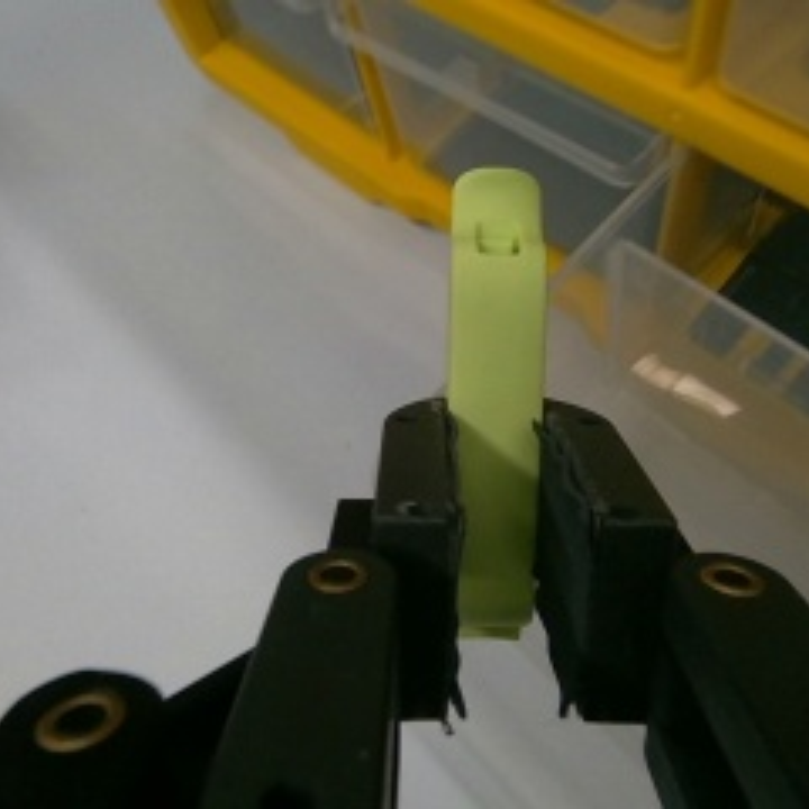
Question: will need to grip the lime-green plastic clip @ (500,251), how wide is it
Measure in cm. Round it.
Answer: 1

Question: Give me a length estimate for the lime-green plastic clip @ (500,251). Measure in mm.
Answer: 59

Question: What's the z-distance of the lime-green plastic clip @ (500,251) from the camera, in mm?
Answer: 88

